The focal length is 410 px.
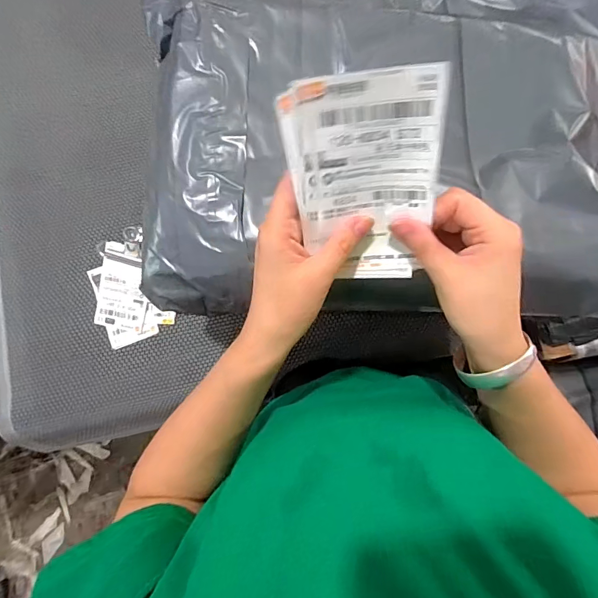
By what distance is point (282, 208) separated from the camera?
26.5cm

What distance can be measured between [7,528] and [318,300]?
5.241ft

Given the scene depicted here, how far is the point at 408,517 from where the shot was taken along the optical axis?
0.242m

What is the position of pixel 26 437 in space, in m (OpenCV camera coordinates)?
(-0.432, 0.220, 0.659)

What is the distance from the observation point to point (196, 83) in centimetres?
37.5

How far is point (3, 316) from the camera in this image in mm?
661

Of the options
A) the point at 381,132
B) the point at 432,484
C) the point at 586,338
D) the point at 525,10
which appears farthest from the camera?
the point at 586,338

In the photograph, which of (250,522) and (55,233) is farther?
(55,233)

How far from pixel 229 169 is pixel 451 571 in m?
0.331

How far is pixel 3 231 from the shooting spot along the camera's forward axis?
0.688 m

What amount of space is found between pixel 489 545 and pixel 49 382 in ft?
2.355

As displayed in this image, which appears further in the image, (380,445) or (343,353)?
(343,353)

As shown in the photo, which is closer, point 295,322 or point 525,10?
point 295,322

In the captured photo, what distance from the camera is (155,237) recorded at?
373 millimetres

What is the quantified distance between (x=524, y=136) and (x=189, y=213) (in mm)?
316

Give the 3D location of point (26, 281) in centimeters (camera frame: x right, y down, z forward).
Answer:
(-46.0, -3.0, 69.9)

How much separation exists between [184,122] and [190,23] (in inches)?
3.85

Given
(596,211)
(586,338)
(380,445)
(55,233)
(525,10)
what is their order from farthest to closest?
1. (55,233)
2. (586,338)
3. (525,10)
4. (596,211)
5. (380,445)

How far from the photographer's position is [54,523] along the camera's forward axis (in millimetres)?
1337

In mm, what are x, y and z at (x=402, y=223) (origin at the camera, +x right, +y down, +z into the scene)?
(68, -50, 266)

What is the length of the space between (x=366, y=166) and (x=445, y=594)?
0.772 ft

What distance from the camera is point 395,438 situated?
0.972ft

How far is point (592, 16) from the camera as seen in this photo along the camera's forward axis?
0.434 metres
